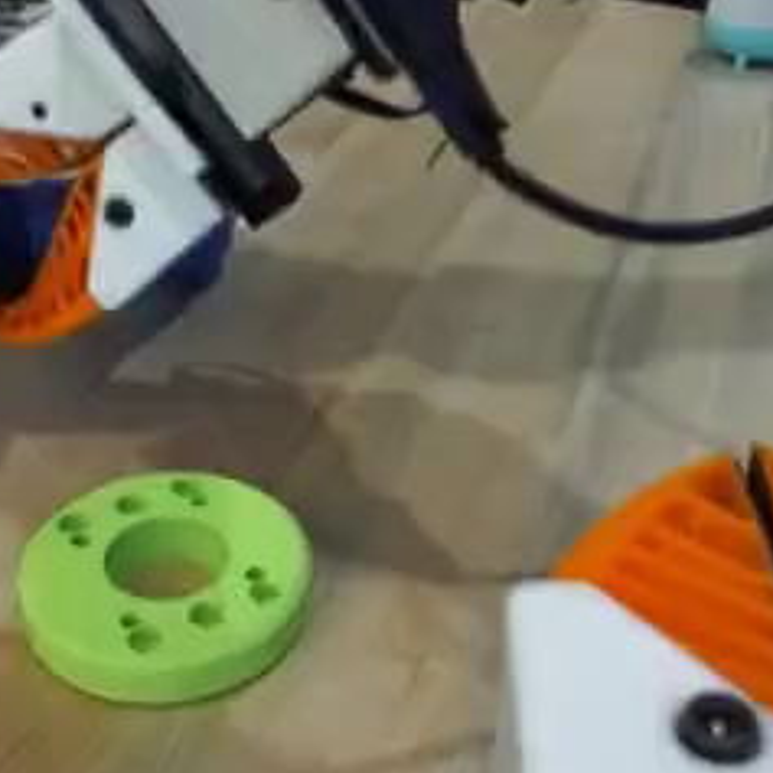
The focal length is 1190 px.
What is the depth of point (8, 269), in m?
0.401
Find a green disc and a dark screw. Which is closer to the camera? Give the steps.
Green disc: pixel (167, 559), depth: about 38.8 cm
Dark screw: pixel (719, 722), depth: about 11.7 cm
Compare the depths: 11.7 < 38.8
Closer to the camera: dark screw
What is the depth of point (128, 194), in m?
0.394
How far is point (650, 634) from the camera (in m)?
0.129
